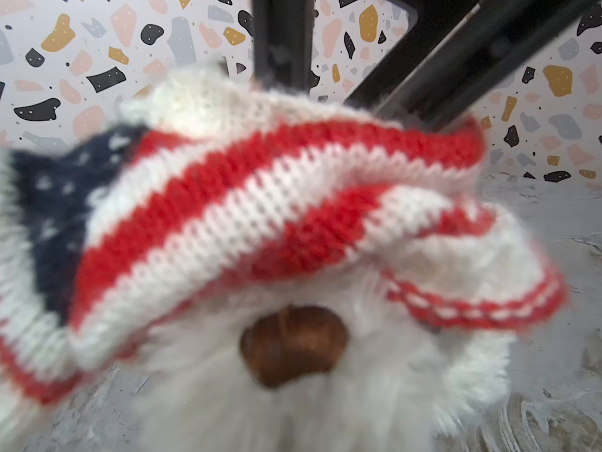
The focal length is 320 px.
The estimated depth of the spot at (122, 295) from the camera is 4.9 centimetres.
The spot at (321, 133) is at a depth of 5.3 centimetres.
Along the camera's viewing axis, the spot at (560, 439) is 28.1 centimetres out.
The spot at (166, 163) has a depth from the camera of 5.3 centimetres.
Along the camera's viewing axis, the spot at (574, 115) is 60.8 centimetres out.
The distance between the camera and the spot at (265, 178) comes out to 5.0 centimetres.
The estimated distance from the spot at (122, 295) to the spot at (265, 178) is 2.8 centimetres.
